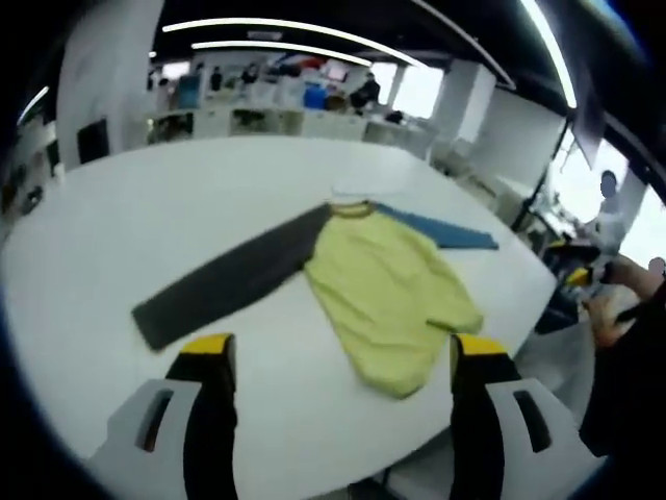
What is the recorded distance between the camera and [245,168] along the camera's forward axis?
2.030 feet

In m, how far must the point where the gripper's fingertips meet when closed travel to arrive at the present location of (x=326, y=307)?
0.20

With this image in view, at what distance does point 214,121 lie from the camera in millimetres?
1680

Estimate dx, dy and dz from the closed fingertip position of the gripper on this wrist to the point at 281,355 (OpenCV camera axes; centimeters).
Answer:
(-7.3, 9.1, 12.4)

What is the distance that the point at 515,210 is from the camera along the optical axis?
5.723ft

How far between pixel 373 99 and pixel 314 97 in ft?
5.71

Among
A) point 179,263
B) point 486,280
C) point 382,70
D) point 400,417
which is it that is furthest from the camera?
point 382,70

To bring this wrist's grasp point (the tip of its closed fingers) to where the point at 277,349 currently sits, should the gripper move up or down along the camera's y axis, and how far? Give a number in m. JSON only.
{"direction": "down", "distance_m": 0.085}

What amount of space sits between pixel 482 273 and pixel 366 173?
0.53 meters

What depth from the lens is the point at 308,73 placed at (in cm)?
453.3

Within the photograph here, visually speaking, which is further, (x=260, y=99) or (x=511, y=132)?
(x=511, y=132)

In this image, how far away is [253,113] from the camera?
12.380ft

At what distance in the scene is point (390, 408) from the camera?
217 millimetres

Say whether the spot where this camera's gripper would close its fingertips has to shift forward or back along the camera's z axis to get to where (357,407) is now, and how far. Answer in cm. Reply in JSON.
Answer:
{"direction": "forward", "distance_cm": 8.9}

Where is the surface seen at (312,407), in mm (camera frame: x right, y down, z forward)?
(-33, 191, 205)

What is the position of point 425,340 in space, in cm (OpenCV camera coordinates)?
(13.1, 15.0, 30.5)

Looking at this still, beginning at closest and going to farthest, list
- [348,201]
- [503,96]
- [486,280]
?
1. [486,280]
2. [348,201]
3. [503,96]

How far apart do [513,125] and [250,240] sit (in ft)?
17.56

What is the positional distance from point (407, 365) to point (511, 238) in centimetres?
76.1

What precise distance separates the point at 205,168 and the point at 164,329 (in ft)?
1.78

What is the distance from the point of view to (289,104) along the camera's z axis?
2.05 metres

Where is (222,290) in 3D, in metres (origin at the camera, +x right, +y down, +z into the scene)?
(-0.178, 0.069, 0.293)

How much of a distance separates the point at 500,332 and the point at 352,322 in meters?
0.32

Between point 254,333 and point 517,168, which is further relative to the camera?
point 517,168

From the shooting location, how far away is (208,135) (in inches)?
68.53

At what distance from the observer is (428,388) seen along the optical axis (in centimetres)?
24.5

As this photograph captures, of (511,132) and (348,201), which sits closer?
(348,201)
